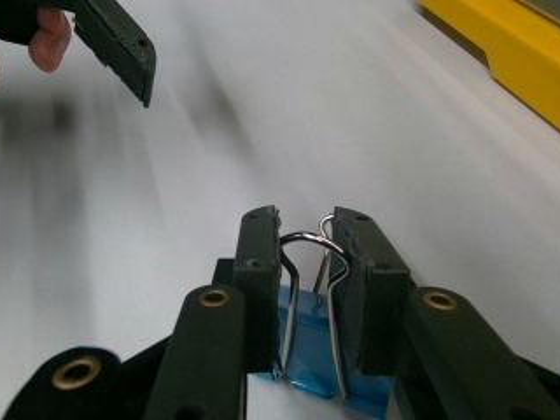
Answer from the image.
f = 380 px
- What's the distance from my viewpoint to the blue binder clip located at <317, 363> in m?
- approx. 0.091 m
- What's the distance from my viewpoint to the surface at <401, 98> in m?
- approx. 0.178 m
- What's the distance from my viewpoint to the surface at <111, 42> in m?
- approx. 0.131 m
- What's the distance from my viewpoint to the surface at <81, 303> in m?
- approx. 0.141 m
